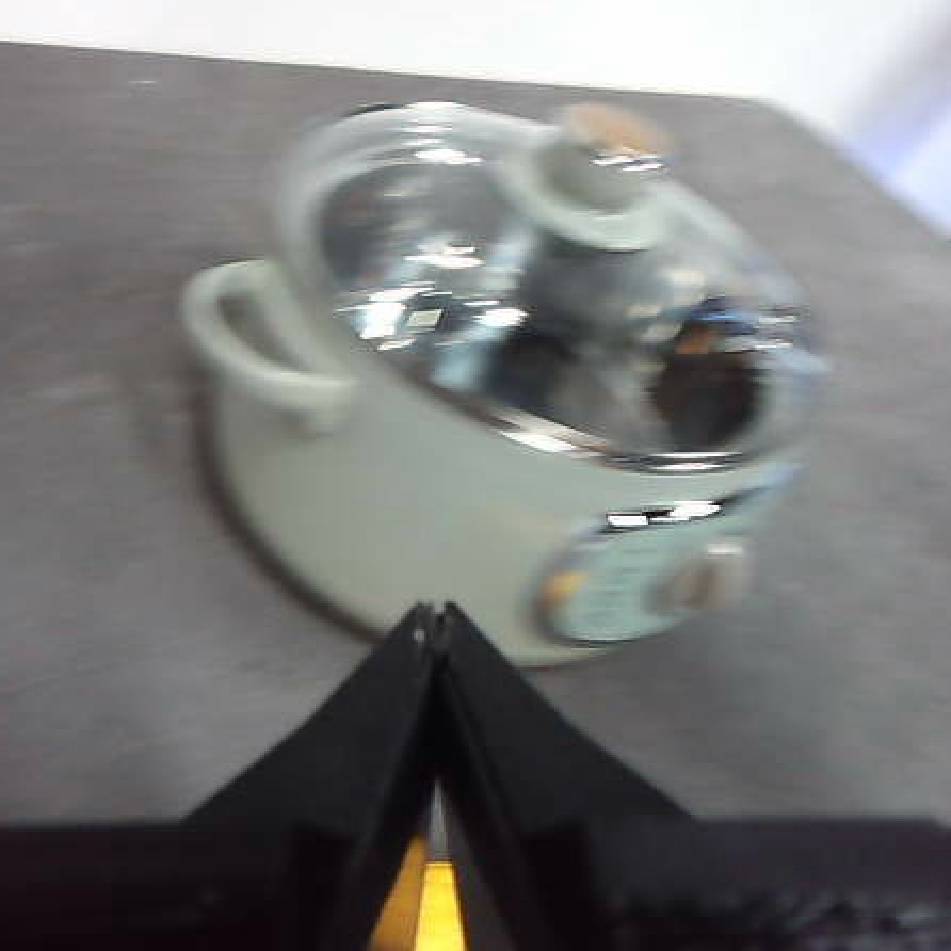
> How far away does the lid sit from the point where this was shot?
The depth is 0.411 m.
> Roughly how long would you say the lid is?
Somewhere around 0.233 m.
